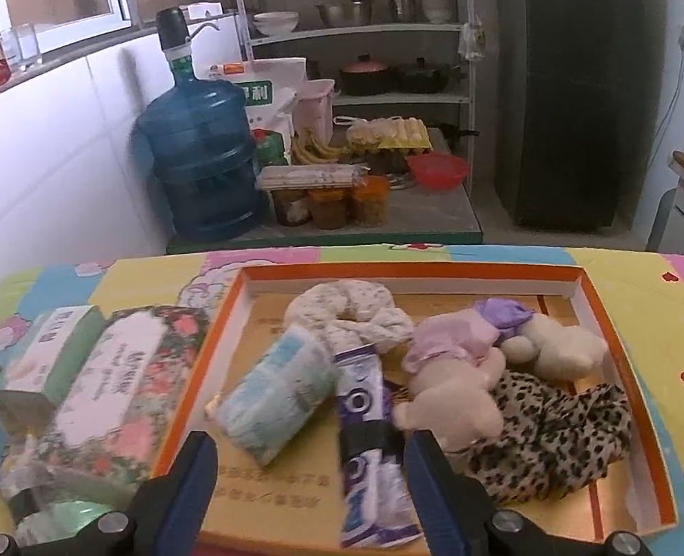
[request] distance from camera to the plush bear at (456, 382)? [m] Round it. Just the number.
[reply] 0.22
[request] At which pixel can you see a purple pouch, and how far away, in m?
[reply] (367, 439), 0.21m
